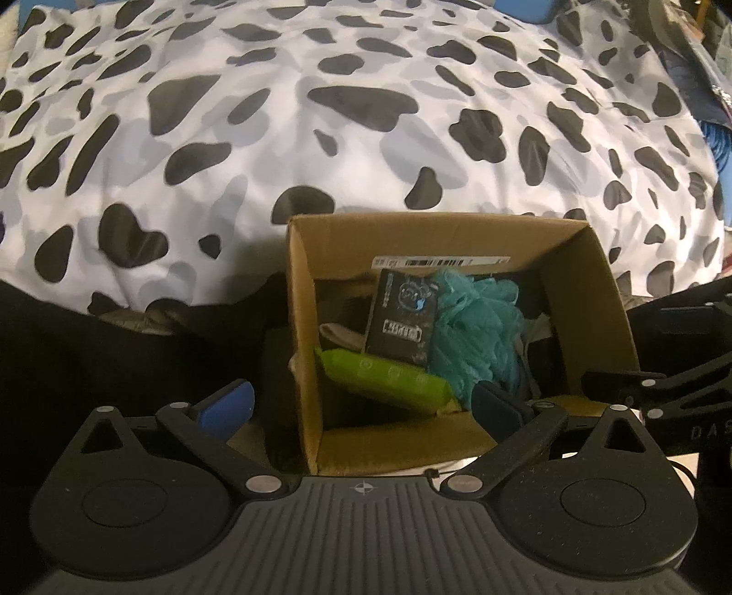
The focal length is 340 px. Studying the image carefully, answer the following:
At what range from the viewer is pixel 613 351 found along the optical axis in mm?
231

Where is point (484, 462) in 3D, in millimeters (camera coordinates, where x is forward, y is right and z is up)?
(67, 27, -35)

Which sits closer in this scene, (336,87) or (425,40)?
(336,87)

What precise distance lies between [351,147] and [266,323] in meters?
0.19

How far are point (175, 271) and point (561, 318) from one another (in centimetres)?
36.6

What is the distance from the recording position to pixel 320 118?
0.27 metres

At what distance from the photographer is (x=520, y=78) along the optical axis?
0.34m

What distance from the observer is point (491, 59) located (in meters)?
0.36

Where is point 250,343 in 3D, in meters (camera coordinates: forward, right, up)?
(0.335, -0.115, -0.040)

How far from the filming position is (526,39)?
1.321ft

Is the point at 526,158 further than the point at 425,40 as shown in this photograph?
No

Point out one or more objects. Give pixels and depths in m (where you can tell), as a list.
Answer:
- black-and-white cow-pattern bedspread (366, 114): 0.280 m
- green packet (389, 377): 0.223 m
- teal mesh sponge (476, 338)
- black tissue pack (403, 315): 0.253 m
- brown cardboard box (301, 320): 0.209 m

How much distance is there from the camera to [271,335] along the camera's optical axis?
338mm

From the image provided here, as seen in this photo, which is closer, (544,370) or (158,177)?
(158,177)

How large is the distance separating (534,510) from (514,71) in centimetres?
49.2

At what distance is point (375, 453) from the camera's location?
7.32 inches

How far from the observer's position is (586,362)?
0.26 metres

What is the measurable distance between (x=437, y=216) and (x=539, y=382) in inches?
8.51
